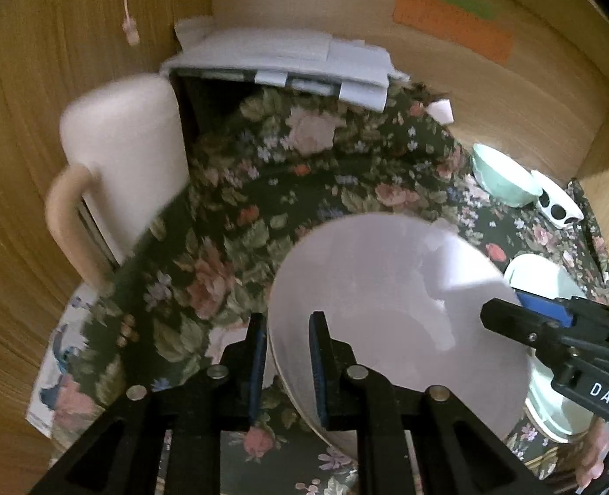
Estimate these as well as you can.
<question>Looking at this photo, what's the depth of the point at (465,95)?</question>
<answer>Close to 32.8cm.</answer>
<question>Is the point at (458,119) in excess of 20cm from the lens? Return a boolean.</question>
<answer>true</answer>
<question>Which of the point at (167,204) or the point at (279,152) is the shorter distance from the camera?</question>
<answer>The point at (167,204) is nearer the lens.</answer>
